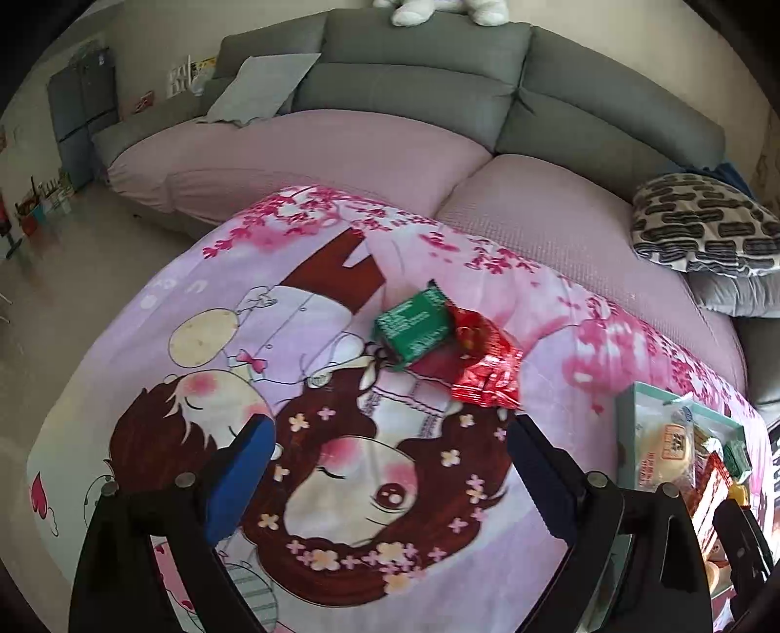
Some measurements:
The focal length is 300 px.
Compare the depth of the pink floral cloth at (391, 508) and the green packet at (418, 324); which is closer to the camera?
Answer: The pink floral cloth
Looking at the green packet at (418, 324), how wide is it? A rough figure will do.
Answer: 4 cm
